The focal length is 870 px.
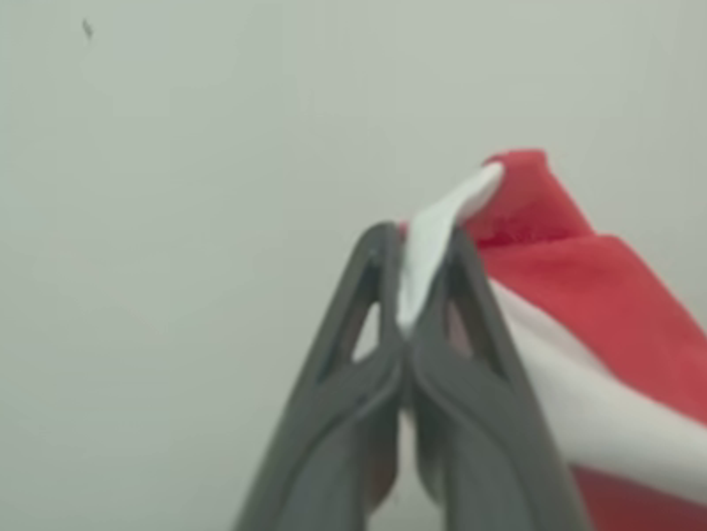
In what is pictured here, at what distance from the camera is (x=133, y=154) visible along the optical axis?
0.475 meters

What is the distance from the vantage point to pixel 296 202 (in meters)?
0.516

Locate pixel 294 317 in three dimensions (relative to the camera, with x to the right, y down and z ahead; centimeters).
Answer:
(-3.6, 3.2, 53.4)

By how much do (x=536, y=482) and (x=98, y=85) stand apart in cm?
42.9

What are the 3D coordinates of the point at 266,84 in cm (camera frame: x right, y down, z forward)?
(-5.0, -10.3, 49.0)

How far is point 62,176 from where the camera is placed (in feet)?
1.521

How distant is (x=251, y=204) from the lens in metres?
0.506

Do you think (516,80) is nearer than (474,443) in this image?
No

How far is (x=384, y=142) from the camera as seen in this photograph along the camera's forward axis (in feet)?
1.726

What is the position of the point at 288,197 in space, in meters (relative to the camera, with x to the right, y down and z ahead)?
(-0.038, -0.040, 0.513)

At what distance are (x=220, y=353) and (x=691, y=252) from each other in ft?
1.188

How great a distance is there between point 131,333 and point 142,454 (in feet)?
0.250

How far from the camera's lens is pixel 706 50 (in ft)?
1.956

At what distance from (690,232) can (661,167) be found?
61 mm

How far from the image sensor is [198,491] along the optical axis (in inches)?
21.32

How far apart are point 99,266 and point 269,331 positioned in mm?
109

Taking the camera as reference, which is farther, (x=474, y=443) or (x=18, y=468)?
(x=18, y=468)

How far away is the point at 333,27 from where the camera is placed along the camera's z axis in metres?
0.496

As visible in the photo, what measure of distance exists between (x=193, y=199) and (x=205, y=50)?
3.29 inches

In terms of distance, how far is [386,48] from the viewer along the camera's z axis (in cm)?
51.1
